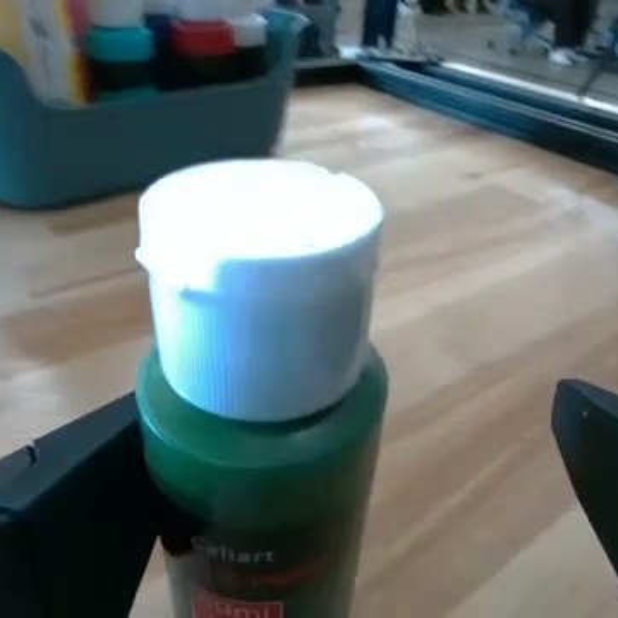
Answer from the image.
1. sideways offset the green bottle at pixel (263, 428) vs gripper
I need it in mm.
16 left
